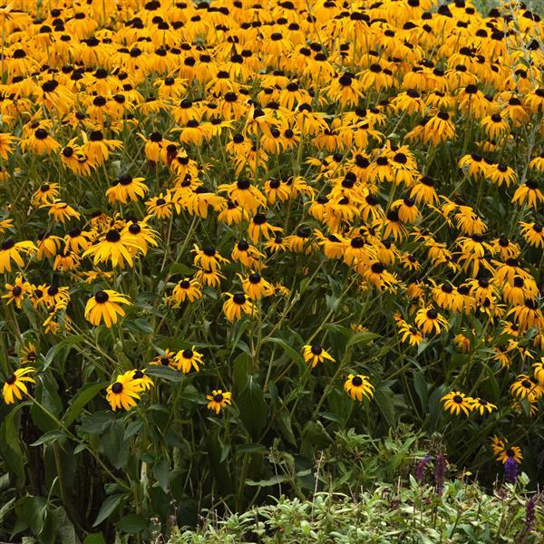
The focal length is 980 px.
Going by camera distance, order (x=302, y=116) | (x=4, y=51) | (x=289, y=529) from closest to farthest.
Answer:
(x=289, y=529), (x=302, y=116), (x=4, y=51)

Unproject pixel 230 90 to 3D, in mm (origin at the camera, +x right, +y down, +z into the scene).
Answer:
(-181, -798, 4316)

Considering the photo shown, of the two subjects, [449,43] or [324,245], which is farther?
[449,43]

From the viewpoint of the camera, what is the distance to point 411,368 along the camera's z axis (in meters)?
3.71

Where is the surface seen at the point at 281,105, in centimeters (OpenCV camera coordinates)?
(4, -71, 417)

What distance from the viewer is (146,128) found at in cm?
450

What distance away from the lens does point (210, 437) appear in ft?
10.6

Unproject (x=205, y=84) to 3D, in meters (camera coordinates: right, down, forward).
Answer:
(-0.32, -0.91, 4.77)

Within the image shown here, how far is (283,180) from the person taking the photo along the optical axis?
12.6ft

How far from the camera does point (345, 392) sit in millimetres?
3283

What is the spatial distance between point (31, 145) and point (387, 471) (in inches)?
71.2

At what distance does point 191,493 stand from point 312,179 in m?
1.45

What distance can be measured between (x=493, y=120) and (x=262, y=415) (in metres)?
1.86

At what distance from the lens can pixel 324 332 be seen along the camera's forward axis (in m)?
3.76

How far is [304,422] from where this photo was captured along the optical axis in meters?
3.55

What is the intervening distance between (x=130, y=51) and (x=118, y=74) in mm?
168

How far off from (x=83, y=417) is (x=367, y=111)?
184 cm

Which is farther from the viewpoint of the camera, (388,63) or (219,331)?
(388,63)

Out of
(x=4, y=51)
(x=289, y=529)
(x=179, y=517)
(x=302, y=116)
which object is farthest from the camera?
(x=4, y=51)

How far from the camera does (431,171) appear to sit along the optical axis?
4.61 metres

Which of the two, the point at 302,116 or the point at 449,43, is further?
the point at 449,43

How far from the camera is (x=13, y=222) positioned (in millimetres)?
3951

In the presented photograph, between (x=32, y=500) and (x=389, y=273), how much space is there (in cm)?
145
